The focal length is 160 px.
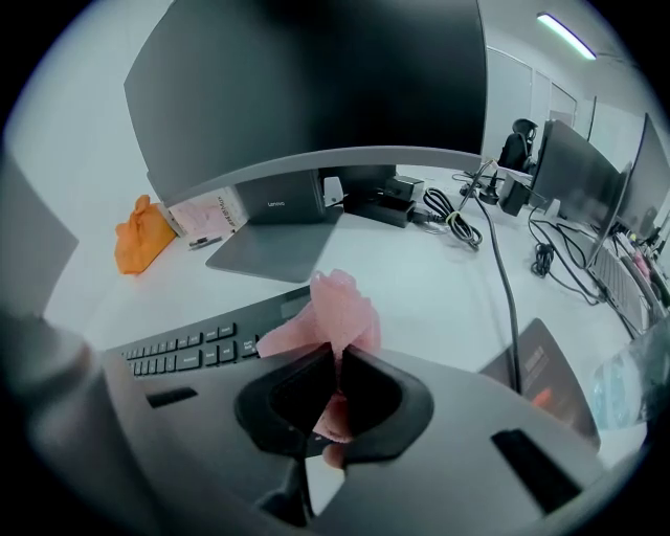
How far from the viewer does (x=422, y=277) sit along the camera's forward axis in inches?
6.73

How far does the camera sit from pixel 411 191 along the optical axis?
0.729 ft

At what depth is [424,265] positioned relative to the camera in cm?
18.3

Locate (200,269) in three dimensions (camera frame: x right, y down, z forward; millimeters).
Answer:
(-257, 5, 243)

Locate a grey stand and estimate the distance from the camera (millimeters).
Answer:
(277, 246), 236 millimeters

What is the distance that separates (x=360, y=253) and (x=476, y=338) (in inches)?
6.47

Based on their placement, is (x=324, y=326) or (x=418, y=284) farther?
(x=418, y=284)

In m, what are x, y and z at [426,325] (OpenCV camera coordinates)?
(0.083, 0.055, 0.132)

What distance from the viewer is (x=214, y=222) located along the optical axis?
0.321 m

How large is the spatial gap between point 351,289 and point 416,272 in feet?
0.367

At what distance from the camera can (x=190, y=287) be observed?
212 mm

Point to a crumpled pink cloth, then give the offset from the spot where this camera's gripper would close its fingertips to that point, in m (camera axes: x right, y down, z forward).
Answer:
(333, 313), offset (0.004, -0.023, -0.006)

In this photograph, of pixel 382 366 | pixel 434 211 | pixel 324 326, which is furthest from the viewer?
pixel 434 211

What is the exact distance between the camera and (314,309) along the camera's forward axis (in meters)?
0.111

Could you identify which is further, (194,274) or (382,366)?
(194,274)

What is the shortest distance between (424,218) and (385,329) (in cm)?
19.4

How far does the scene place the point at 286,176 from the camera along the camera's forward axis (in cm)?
21.9

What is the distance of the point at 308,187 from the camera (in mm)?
226

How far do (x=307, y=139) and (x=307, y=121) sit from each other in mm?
16
